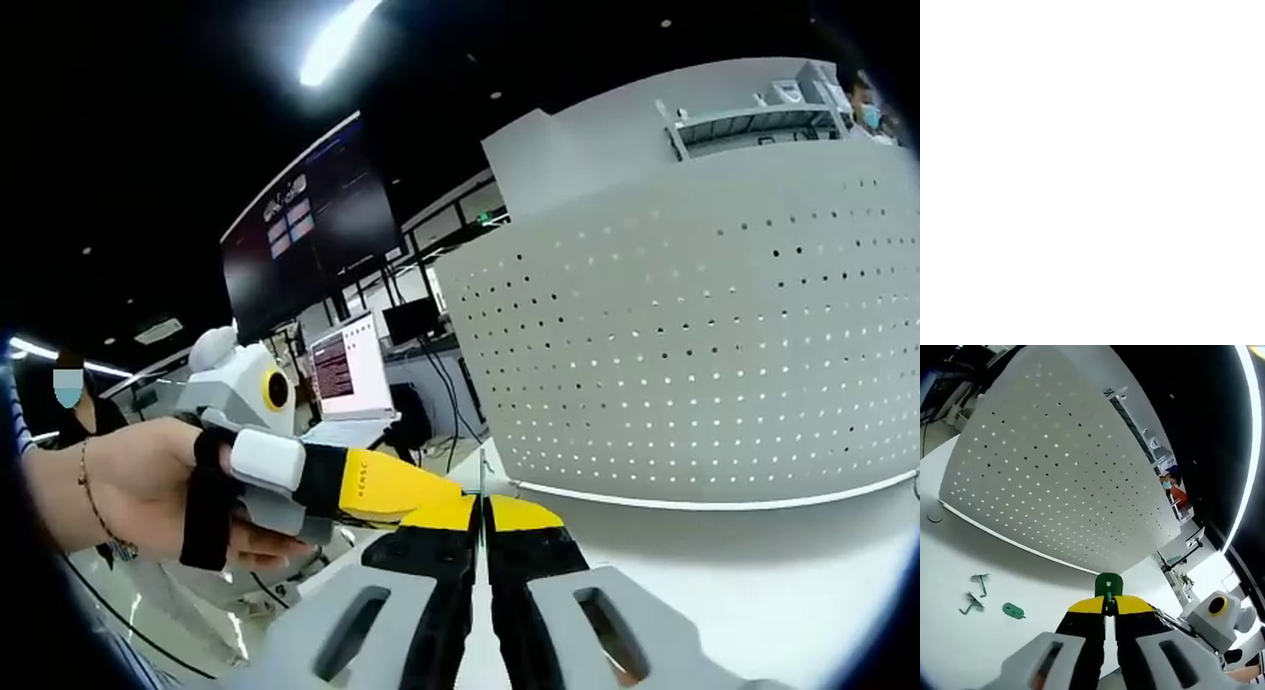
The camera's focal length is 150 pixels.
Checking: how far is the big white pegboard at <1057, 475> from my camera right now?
27.3 cm

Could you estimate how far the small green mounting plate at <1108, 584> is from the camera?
11.6 cm

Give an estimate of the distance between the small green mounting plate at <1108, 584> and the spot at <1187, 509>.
525.0 cm

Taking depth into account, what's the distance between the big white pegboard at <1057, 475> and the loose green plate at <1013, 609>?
27.6 cm

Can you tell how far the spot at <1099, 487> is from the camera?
31.3 cm

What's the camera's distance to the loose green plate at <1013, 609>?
22.8 cm

